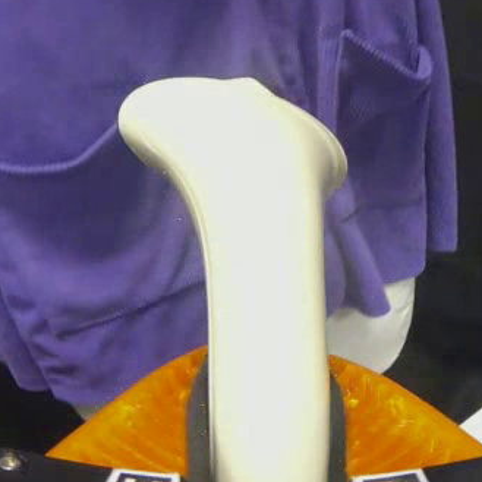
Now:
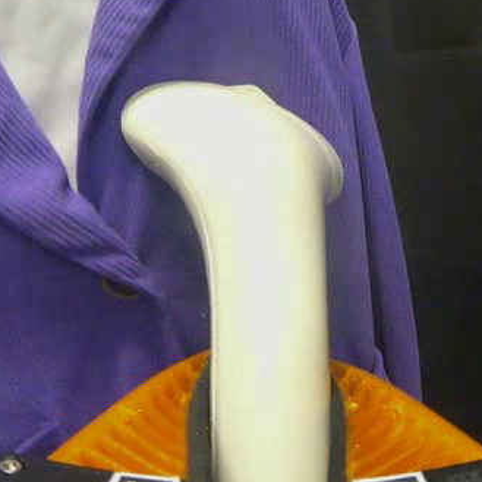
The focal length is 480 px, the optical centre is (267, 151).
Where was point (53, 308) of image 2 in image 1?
out of view
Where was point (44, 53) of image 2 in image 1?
out of view
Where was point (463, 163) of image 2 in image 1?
out of view
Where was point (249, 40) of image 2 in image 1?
out of view
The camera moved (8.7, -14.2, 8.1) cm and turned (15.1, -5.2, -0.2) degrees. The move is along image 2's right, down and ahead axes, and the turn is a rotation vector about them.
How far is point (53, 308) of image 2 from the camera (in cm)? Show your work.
Match in image 1: out of view, so can't triangulate
Depth ≈ 21.8 cm
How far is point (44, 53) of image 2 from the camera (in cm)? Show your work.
Match in image 1: out of view, so can't triangulate
Depth ≈ 23.0 cm
